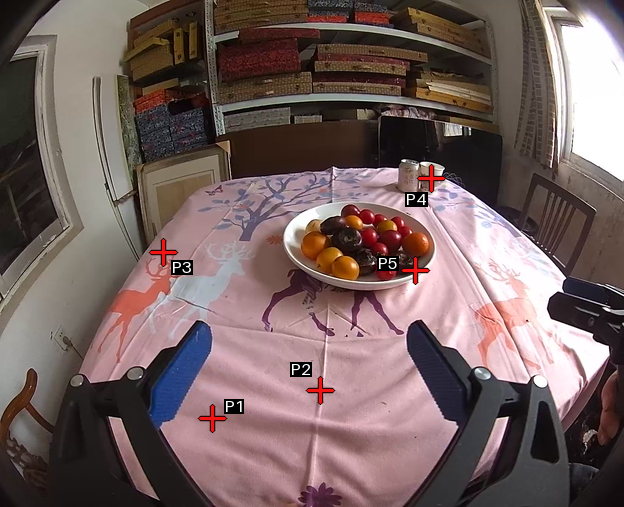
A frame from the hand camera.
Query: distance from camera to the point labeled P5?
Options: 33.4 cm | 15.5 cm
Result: 33.4 cm
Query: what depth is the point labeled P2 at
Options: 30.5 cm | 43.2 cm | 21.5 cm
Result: 21.5 cm
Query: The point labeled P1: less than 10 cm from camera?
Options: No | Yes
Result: No
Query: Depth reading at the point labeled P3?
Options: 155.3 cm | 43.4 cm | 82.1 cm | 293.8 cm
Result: 43.4 cm
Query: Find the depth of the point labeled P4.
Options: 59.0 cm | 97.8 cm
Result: 59.0 cm
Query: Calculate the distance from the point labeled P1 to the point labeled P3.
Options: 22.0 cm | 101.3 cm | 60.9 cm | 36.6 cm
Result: 36.6 cm
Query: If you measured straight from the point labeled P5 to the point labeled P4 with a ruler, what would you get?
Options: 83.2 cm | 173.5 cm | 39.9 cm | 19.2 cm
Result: 39.9 cm
